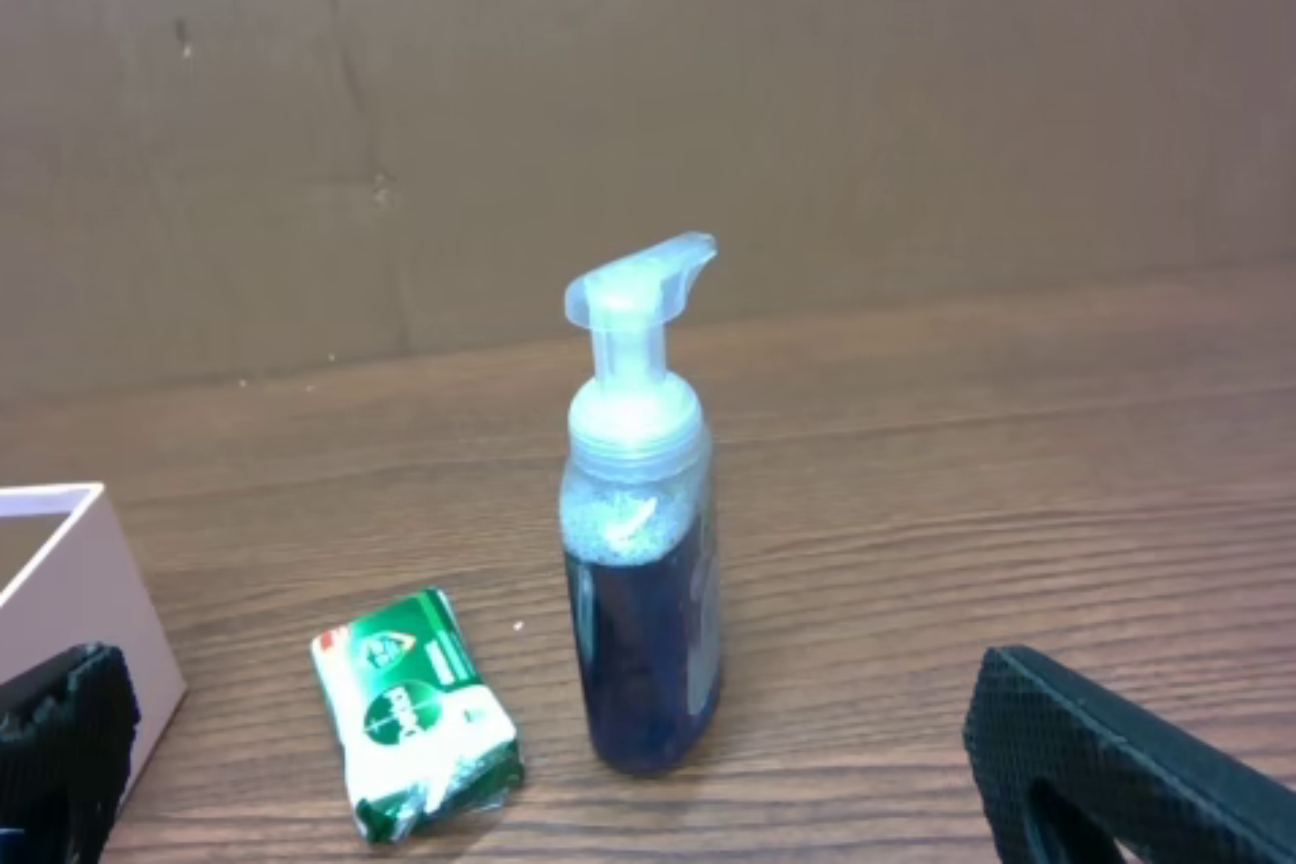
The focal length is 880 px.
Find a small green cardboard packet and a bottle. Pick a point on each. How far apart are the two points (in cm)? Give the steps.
Small green cardboard packet: at (422, 721), depth ≈ 29.8 cm
Bottle: at (639, 487), depth ≈ 26.4 cm
Difference in the image plane ≈ 10.9 cm
Depth difference = 29.8 − 26.4 = 3.4 cm
Distance = √(difference in the image plane² + depth difference²) = √(10.9² + 3.4²) = 11.4 cm
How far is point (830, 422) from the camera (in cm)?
49.2
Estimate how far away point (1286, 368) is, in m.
0.483
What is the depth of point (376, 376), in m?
0.623
